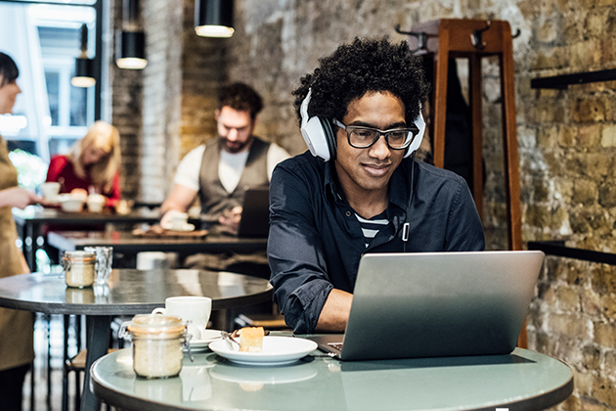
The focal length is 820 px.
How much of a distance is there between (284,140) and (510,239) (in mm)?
2567

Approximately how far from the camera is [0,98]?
111 inches

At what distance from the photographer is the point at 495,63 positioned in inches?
125

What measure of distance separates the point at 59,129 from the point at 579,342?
5.37m

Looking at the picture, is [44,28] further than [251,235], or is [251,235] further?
[44,28]

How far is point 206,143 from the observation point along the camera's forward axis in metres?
4.22

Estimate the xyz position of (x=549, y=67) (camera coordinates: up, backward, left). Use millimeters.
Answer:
(482, -2894, -838)

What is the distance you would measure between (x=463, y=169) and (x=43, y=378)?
2868 millimetres

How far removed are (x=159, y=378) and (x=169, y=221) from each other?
2443 millimetres

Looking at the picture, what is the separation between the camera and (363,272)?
4.29 ft

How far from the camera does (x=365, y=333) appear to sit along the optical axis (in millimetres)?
1404

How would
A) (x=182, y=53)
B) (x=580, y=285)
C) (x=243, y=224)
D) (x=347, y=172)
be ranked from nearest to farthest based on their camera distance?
(x=347, y=172) < (x=580, y=285) < (x=243, y=224) < (x=182, y=53)

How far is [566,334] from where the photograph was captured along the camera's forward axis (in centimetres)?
283

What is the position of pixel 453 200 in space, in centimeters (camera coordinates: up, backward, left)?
(1, -192, -34)

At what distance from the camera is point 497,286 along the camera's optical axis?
1420 mm

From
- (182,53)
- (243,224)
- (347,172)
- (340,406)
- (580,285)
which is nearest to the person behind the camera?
(340,406)

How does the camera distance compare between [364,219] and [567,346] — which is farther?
[567,346]

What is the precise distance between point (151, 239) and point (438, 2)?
1614 millimetres

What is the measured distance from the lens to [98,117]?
723 cm

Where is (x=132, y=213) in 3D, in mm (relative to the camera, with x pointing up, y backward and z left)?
(-49, -4874, 1043)

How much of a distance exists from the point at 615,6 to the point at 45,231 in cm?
385

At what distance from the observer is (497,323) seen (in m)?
1.49

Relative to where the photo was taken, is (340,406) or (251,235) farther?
(251,235)
